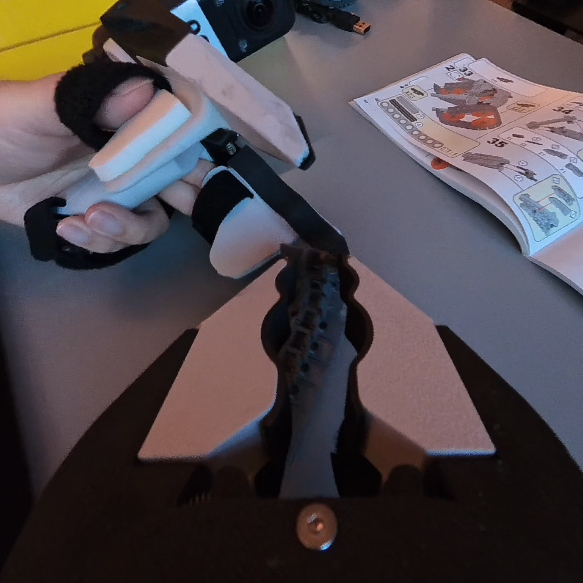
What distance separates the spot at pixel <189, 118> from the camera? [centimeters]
Its depth is about 12.4 cm.
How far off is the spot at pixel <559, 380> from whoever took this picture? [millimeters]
The depth is 154 mm.
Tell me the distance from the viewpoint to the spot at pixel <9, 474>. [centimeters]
Its depth is about 15.7 cm.
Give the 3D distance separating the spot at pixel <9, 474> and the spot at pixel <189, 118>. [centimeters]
approx 16.5 cm
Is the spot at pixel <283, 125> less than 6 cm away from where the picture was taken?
No
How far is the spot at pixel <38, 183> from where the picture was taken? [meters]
I'd estimate 0.175 m.
